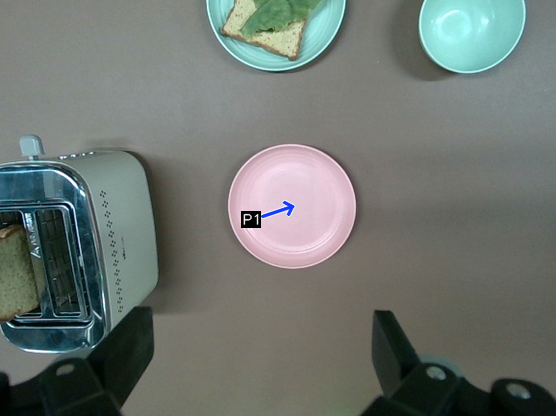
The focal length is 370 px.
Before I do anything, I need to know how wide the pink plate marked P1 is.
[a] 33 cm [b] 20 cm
b

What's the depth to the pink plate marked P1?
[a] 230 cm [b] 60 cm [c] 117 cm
b

